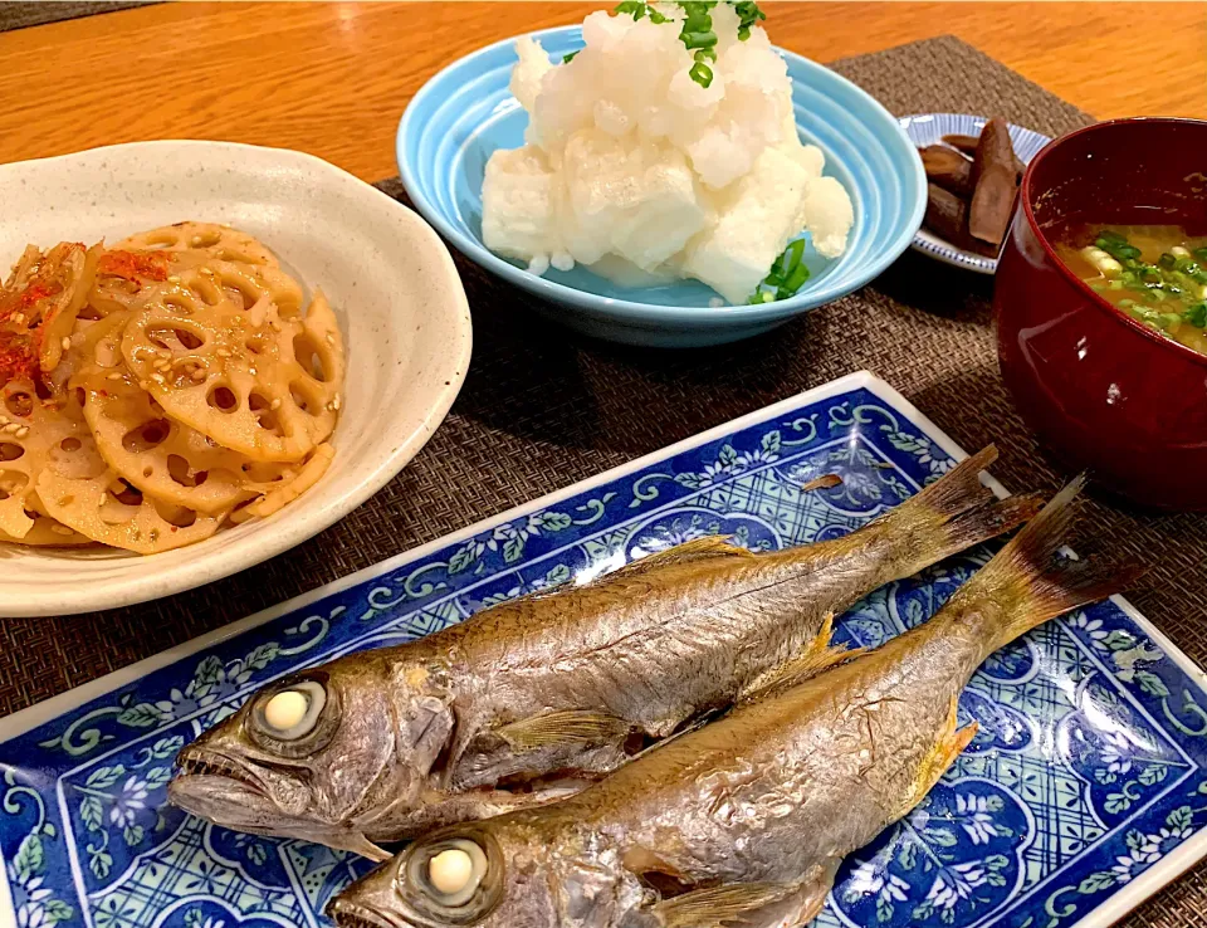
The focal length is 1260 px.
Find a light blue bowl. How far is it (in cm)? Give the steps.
Position in the image: (684, 306)
Edge pixels: (401, 174), (918, 226)
Apparent size = √((918 - 401)² + (226 - 174)²) = 520 px
Physical size ≈ 14.3 cm
Distance from the camera = focal length · physical size / apparent size = 1260 · 14.3 / 520 = 34.6 cm
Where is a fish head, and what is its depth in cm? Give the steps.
Position in the image: (299, 756)
Edge pixels: (184, 809), (395, 713)
Apparent size = √((395 - 184)² + (809 - 713)²) = 232 px
Physical size ≈ 4.2 cm
Distance from the camera = focal length · physical size / apparent size = 1260 · 4.2 / 232 = 22.8 cm
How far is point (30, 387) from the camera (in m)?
0.251
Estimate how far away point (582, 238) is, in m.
0.315
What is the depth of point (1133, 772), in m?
0.255
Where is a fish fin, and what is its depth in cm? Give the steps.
Position in the image: (1041, 575)
Edge pixels: (948, 607), (1084, 484)
Apparent size = √((1084 - 948)² + (607 - 484)²) = 183 px
Physical size ≈ 4.0 cm
Distance from the camera = focal length · physical size / apparent size = 1260 · 4.0 / 183 = 27.5 cm
